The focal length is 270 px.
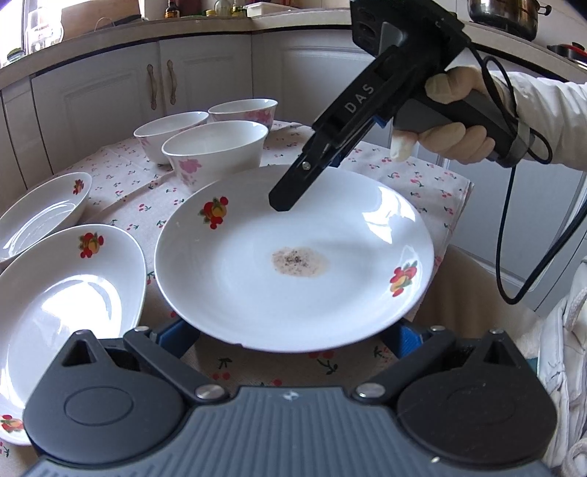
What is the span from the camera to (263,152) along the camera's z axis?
35.1cm

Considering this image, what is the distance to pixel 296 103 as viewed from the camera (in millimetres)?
838

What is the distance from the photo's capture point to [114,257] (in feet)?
0.576

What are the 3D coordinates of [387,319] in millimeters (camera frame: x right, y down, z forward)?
(44, 34, 118)

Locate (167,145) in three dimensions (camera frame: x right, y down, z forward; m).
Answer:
(-0.131, -0.106, 0.254)

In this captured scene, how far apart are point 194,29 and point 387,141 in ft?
2.172

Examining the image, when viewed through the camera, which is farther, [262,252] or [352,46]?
[352,46]

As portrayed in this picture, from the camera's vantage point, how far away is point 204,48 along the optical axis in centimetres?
66.5

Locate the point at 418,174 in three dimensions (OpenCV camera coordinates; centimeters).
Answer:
(15.7, -8.8, 30.3)

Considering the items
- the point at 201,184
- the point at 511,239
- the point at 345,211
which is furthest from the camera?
the point at 511,239

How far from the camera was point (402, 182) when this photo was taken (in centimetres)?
28.6

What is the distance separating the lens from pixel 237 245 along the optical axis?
19.5 centimetres

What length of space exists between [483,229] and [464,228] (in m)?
0.063

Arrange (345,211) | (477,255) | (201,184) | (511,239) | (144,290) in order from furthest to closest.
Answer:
(477,255)
(511,239)
(201,184)
(345,211)
(144,290)

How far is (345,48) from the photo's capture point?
24.64 inches

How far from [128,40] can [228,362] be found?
0.753 m

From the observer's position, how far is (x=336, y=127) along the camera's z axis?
0.133 m

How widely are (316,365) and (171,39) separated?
0.861 metres

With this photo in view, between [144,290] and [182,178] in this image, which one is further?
[182,178]

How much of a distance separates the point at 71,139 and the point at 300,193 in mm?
698

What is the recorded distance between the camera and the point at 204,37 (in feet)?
2.099

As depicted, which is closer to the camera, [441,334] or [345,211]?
[441,334]

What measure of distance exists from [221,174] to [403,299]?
186 mm
